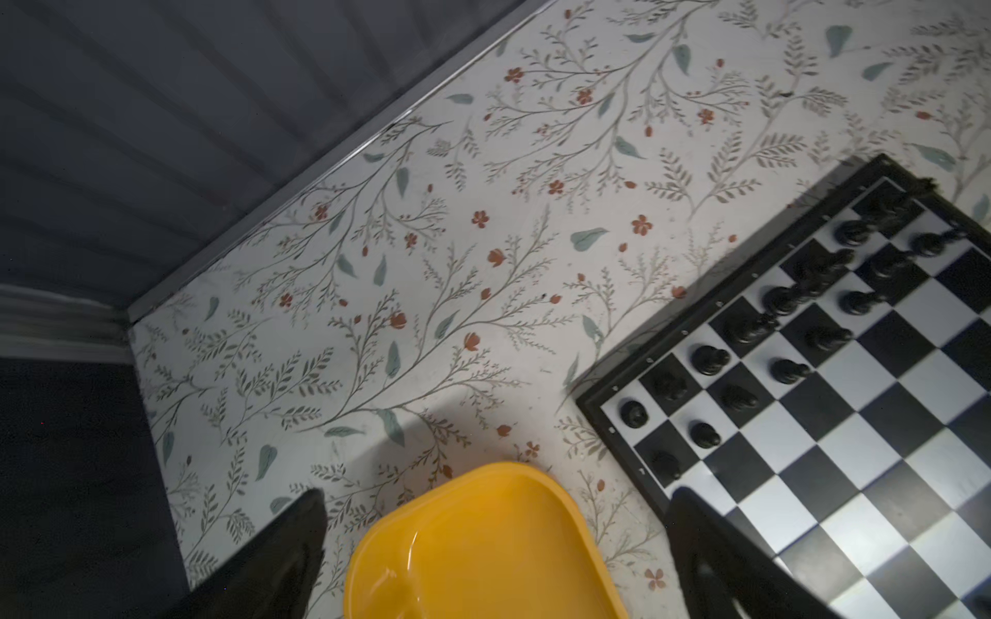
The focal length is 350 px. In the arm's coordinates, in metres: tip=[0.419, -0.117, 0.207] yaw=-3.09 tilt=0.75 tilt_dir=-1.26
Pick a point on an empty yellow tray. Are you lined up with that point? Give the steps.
Empty yellow tray: pixel (483, 552)
Going straight down, the gripper lands at: (549, 442)
Offset right in the image ≈ -0.053 m
Offset up in the image ≈ -0.075 m
Image right, in the arm's axes = (cos(yaw), sin(yaw)) = (cos(-3.09), sin(-3.09)) = (-0.999, -0.052)
Image up, in the arm's axes = (-sin(yaw), cos(yaw)) = (0.052, -0.999)
Move = offset right * image right + offset up * image up = -0.053 * (-0.999, -0.052) + (-0.075) * (0.052, -0.999) = (0.049, 0.078) m
Target = tip + move = (0.419, -0.117) + (0.049, 0.078) = (0.468, -0.039) m
Distance to move = sqrt(0.049^2 + 0.078^2) = 0.092 m
Lined up (within 0.02 m)? 0.092 >= 0.02, so no
